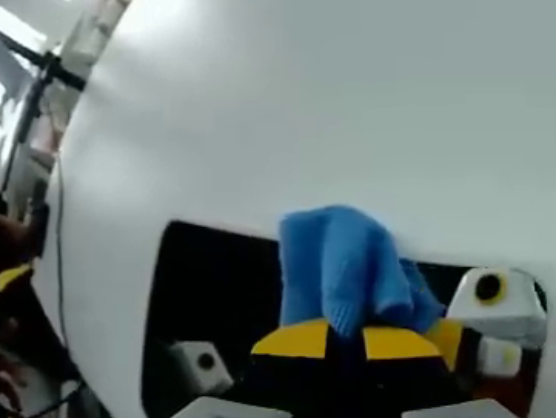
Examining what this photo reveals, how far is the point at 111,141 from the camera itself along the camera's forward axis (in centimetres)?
35.6

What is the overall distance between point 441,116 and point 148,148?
0.250 m

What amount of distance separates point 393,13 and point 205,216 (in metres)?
0.177

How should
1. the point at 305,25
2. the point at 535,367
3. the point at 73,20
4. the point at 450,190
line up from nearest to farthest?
the point at 535,367
the point at 450,190
the point at 305,25
the point at 73,20

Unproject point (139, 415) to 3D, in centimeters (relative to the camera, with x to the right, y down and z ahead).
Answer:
(-12.3, 17.3, 21.5)

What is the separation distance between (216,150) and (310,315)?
0.143 meters

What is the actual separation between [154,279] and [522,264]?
22.4 centimetres

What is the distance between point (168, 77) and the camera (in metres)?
0.307

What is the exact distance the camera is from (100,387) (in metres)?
0.260

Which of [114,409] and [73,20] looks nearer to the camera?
[114,409]

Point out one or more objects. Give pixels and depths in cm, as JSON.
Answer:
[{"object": "blue cleaning cloth", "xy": [344, 269], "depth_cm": 10.9}]

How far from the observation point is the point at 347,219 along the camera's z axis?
4.75 inches

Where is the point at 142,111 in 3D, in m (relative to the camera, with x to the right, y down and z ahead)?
(-0.150, -0.100, 0.320)

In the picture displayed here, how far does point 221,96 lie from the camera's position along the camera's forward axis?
9.36 inches

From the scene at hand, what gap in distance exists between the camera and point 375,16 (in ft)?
0.564

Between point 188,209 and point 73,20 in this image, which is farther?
point 73,20

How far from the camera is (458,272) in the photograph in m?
0.111

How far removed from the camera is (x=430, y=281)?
0.117 m
